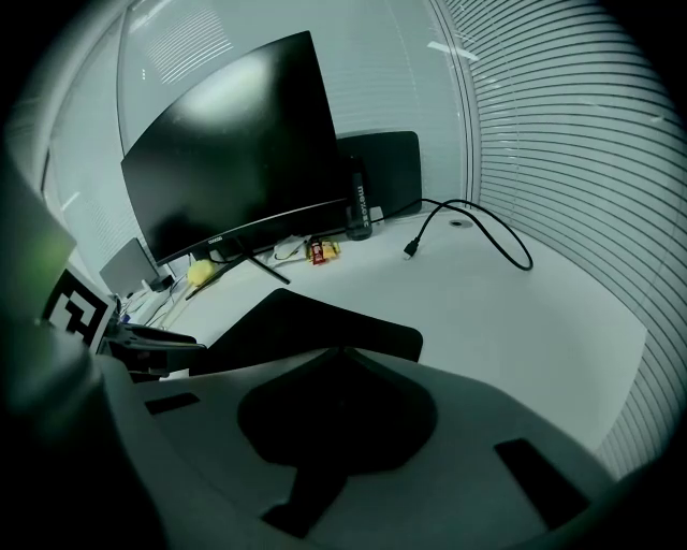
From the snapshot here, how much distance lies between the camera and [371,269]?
0.289 metres

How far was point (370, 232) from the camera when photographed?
40.2 cm

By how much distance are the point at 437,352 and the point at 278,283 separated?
289mm

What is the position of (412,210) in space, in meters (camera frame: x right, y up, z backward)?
(0.210, 0.192, -0.459)

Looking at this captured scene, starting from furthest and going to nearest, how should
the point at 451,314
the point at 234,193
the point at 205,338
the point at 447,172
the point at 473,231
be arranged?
1. the point at 447,172
2. the point at 473,231
3. the point at 234,193
4. the point at 205,338
5. the point at 451,314

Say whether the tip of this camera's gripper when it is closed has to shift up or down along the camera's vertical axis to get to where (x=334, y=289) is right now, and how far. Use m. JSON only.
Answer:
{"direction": "up", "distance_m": 0.025}

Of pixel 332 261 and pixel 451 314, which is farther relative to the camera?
pixel 332 261

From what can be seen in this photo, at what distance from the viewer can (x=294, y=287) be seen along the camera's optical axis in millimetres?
288

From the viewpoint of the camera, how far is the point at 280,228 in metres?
0.446

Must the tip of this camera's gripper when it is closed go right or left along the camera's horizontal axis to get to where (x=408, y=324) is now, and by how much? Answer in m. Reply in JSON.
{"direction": "right", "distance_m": 0.084}

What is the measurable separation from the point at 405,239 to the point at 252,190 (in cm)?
33.7

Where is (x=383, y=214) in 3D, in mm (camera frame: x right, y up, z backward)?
(115, 170, -453)

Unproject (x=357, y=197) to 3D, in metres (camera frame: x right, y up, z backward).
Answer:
(0.030, 0.169, -0.343)

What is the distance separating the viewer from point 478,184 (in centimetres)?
42.6

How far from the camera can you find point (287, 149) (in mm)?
227

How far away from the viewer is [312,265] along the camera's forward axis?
33.8cm

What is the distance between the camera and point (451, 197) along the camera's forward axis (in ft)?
1.571

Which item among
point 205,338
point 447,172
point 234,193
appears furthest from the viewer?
point 447,172

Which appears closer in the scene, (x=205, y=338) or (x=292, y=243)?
(x=205, y=338)

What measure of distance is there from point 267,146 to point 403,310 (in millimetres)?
339

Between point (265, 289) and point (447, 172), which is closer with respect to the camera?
point (265, 289)

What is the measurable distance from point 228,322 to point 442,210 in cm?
66.6

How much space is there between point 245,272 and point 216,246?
0.651 feet

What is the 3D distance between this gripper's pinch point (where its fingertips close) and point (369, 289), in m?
0.150

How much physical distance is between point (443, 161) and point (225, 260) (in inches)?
30.97

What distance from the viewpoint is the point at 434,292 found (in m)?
0.214

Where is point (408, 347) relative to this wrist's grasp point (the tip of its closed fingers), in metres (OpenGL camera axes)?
(0.074, -0.026, -0.048)
